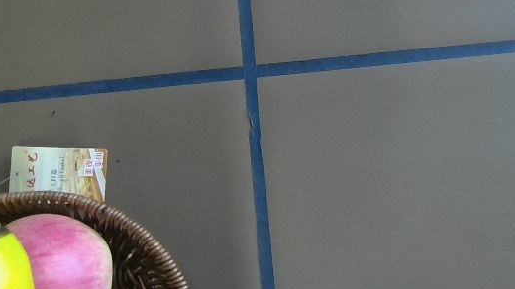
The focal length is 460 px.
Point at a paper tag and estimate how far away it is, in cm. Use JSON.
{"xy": [64, 169], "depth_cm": 35.3}
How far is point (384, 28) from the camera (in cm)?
35.4
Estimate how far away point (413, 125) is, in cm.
35.0
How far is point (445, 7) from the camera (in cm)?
35.2
